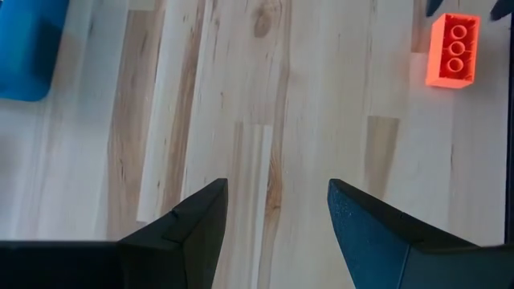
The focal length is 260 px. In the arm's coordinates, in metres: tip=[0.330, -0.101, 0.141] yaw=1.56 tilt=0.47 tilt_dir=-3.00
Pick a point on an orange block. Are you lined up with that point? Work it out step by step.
Orange block: pixel (454, 41)
Spot straight below the gripper: (281, 184)
Error right in the picture: about 0.165 m
Error up in the picture: about 0.135 m
Picture right, in the arm's axes = (cos(yaw), sin(yaw)) = (cos(1.56), sin(1.56)) = (0.011, 1.000)
Picture up, in the arm's axes = (-sin(yaw), cos(yaw)) = (-1.000, 0.011)
Move = error right * picture right + error up * picture up = 0.165 * (0.011, 1.000) + 0.135 * (-1.000, 0.011) = (-0.133, 0.166) m
New position = tip + move = (0.330, -0.101) + (-0.133, 0.166) = (0.197, 0.065) m
Length of the move = sqrt((-0.133)^2 + 0.166^2) = 0.213 m
Lined up (within 0.02 m)? 0.213 >= 0.02, so no
